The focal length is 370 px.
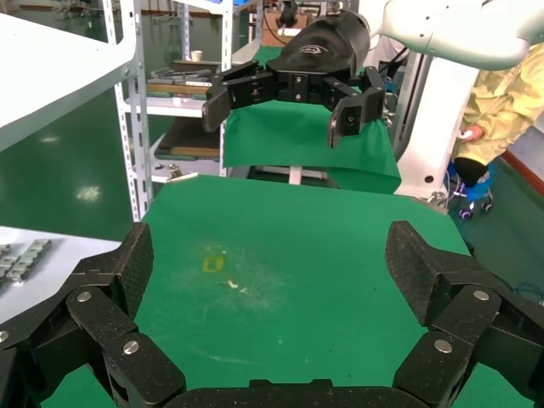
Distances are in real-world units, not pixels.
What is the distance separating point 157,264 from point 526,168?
3069 millimetres

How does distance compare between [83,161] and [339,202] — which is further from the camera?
[83,161]

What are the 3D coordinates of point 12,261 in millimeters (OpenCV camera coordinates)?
(-474, 105, 634)

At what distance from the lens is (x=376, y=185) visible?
4.253ft

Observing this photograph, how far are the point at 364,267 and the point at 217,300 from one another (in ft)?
0.783

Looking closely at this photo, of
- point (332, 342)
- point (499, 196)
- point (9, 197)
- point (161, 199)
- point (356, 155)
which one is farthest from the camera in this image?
point (499, 196)

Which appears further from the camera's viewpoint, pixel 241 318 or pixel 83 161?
pixel 83 161

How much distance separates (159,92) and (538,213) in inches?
96.17

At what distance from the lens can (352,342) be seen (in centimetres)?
47.0

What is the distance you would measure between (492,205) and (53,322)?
9.308ft

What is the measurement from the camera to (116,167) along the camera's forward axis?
2344 mm

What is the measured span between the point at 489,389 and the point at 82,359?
1.566 ft

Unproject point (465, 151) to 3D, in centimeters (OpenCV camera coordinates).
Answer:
(94.2, -25.6, 188.7)

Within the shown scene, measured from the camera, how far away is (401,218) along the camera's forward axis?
714 mm

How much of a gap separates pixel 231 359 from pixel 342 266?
0.240 metres

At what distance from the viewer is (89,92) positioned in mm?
499

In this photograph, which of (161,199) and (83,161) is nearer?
(161,199)

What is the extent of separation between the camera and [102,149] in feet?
8.324

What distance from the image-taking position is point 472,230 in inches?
88.29

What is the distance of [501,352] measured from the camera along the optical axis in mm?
104

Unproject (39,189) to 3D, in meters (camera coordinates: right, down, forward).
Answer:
(-1.360, -0.083, 2.051)

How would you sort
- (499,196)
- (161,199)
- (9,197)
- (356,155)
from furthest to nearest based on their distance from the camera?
(499,196), (9,197), (356,155), (161,199)

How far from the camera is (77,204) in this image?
1977 millimetres
